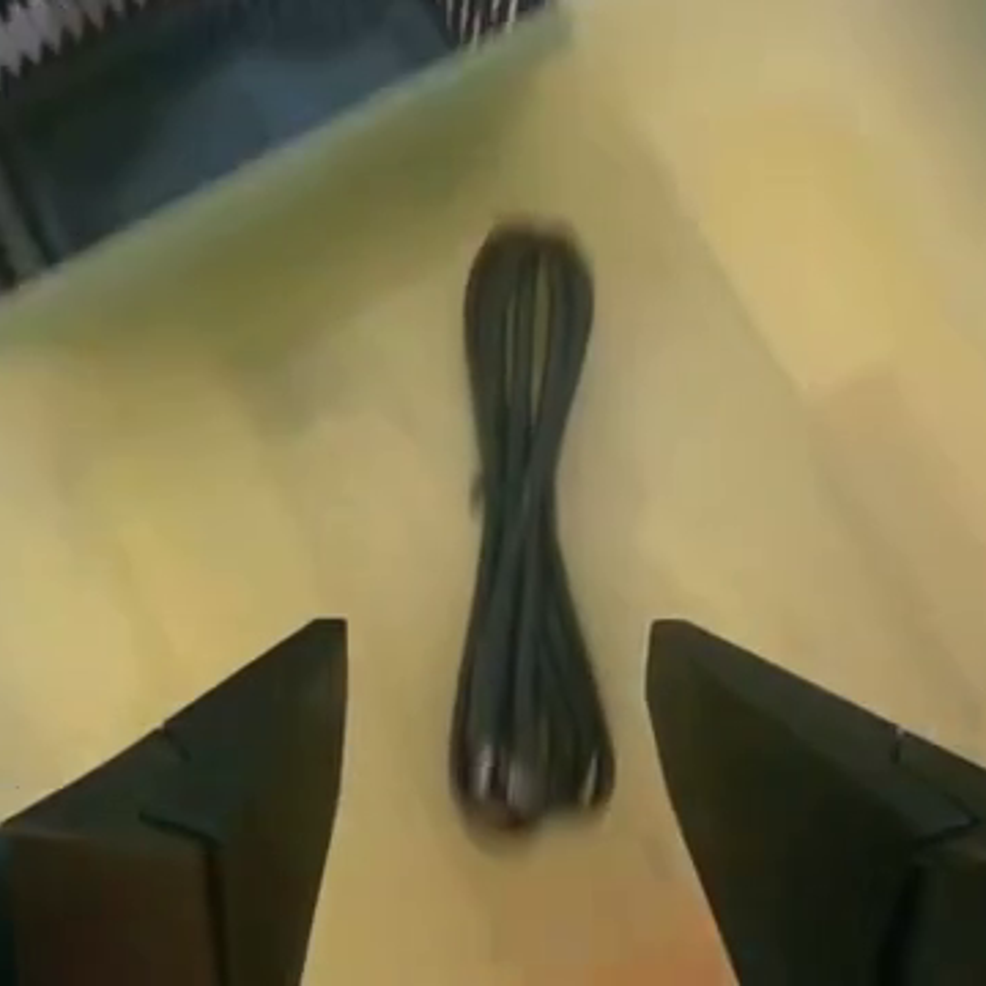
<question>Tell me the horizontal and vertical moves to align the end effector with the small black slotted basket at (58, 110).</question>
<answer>Move 11.7 centimetres left and 7.1 centimetres up to align with the small black slotted basket.</answer>
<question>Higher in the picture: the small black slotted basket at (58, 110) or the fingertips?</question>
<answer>The small black slotted basket at (58, 110) is higher in the picture.</answer>
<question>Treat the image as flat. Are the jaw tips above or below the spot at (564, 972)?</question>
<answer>The jaw tips appear above the spot at (564, 972) in the image.</answer>
